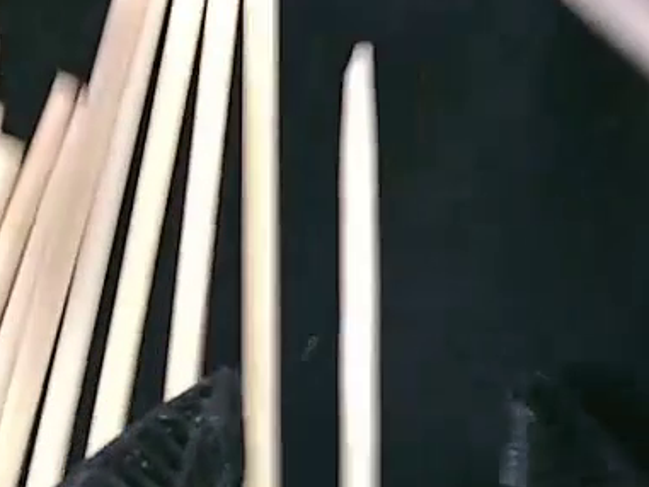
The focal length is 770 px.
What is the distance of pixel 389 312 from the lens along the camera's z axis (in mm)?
146

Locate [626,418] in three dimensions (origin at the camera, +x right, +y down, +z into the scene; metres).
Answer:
(0.057, 0.033, 0.147)

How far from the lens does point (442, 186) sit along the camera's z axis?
147mm

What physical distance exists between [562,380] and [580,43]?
0.06 meters

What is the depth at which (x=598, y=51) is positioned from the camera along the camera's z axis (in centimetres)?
14.8

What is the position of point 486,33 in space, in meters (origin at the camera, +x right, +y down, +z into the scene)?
(0.030, -0.039, 0.148)

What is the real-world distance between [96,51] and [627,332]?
11.2cm

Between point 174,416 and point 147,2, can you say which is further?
point 147,2

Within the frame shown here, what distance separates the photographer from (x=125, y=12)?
14.4cm

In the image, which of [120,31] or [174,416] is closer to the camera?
[174,416]

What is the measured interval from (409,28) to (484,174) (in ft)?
0.10

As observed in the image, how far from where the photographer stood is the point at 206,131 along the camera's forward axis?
0.481 ft

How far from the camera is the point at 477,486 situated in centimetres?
14.6

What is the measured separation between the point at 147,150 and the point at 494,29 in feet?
0.23

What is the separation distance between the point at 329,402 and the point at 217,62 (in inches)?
2.66

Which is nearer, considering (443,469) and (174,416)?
(174,416)

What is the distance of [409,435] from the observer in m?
0.15

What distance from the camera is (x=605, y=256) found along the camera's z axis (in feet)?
0.48

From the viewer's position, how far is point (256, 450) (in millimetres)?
144

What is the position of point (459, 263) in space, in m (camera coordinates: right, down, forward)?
(0.025, 0.004, 0.147)
